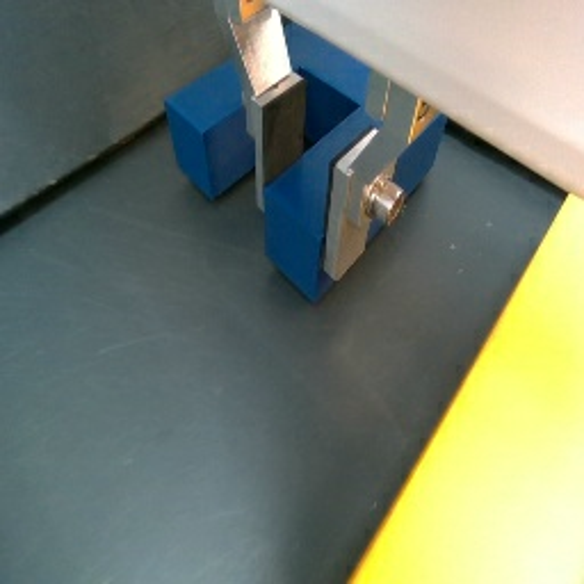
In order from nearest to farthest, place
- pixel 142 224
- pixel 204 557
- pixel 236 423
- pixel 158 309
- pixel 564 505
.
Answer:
pixel 564 505 < pixel 204 557 < pixel 236 423 < pixel 158 309 < pixel 142 224

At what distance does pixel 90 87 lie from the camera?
7.66 inches

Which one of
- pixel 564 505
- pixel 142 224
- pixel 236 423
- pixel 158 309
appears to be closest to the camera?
pixel 564 505

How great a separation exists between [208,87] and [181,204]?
1.85 inches

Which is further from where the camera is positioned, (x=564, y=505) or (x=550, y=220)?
(x=550, y=220)

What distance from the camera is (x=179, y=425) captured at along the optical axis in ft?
0.438

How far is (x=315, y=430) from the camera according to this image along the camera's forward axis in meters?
0.133

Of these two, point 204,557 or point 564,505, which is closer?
point 564,505

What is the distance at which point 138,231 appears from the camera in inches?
7.10

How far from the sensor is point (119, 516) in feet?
0.389

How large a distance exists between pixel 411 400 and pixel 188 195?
0.445 ft

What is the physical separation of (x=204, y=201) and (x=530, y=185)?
0.181 metres

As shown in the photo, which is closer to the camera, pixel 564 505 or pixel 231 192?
pixel 564 505

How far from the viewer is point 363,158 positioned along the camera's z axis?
10.8 centimetres

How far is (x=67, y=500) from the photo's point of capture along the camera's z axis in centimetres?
12.1

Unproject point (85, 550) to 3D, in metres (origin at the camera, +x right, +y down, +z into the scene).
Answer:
(-0.064, 0.062, 0.114)

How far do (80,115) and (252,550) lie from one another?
18.6 centimetres

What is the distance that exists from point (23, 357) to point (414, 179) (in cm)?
18.8

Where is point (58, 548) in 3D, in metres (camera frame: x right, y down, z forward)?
(-0.073, 0.062, 0.114)

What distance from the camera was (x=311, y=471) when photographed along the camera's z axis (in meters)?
0.126

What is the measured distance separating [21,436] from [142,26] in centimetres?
17.7

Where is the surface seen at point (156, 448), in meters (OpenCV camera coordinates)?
(-0.047, 0.042, 0.129)

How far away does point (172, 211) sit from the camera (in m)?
0.187
